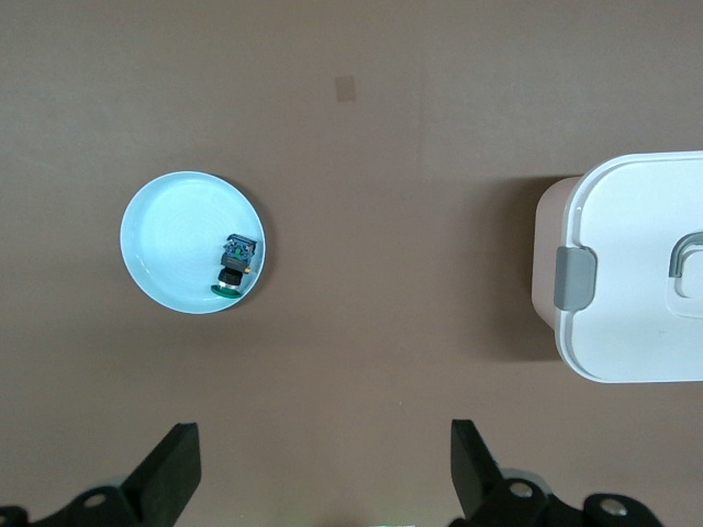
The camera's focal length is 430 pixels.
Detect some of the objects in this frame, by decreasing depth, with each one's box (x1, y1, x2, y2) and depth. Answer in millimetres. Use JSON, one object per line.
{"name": "light blue plate", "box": [121, 171, 266, 314], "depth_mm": 554}
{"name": "small toy figure", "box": [211, 234, 256, 299], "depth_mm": 534}
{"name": "white plastic storage box", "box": [532, 152, 703, 382], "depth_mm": 411}

